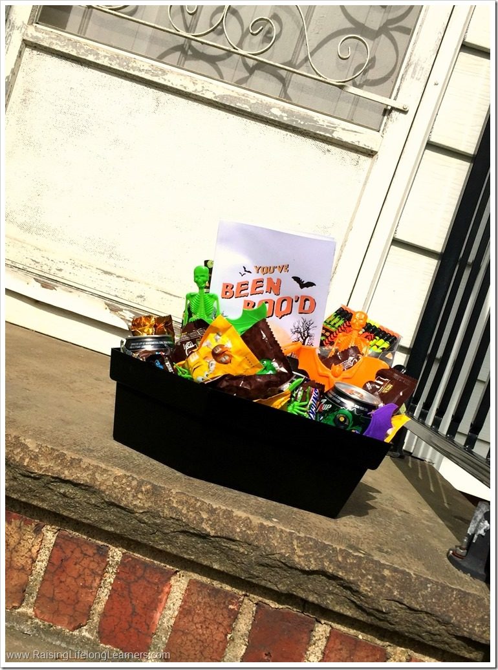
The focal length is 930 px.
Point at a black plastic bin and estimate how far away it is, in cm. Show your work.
Location: (237, 439)
Opposite edges: (116, 398), (357, 481)
Span in the image = √((357 − 116)² + (481 − 398)²) = 255 px
True span ≈ 28.2 cm
Distance from the camera = focal length × true span / span in the image = 930 × 28.2 / 255 = 102.8 cm
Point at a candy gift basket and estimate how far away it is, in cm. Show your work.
Location: (260, 401)
Opposite edges: (110, 374), (402, 422)
Span in the image = √((402 − 110)² + (422 − 374)²) = 296 px
True span ≈ 32.8 cm
Distance from the camera = focal length × true span / span in the image = 930 × 32.8 / 296 = 103.1 cm
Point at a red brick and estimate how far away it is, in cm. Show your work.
Location: (70, 581)
Opposite edges: (56, 625), (84, 539)
Span in the image = √((84 − 56)² + (625 − 539)²) = 90 px
True span ≈ 10.0 cm
Distance from the camera = focal length × true span / span in the image = 930 × 10.0 / 90 = 103.3 cm
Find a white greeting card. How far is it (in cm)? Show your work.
Location: (274, 277)
Opposite edges: (216, 238), (324, 311)
Span in the image = √((324 − 216)² + (311 − 238)²) = 130 px
True span ≈ 14.9 cm
Distance from the camera = focal length × true span / span in the image = 930 × 14.9 / 130 = 106.6 cm
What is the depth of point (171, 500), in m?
1.00
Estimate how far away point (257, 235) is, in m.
1.05
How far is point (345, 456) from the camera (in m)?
1.00
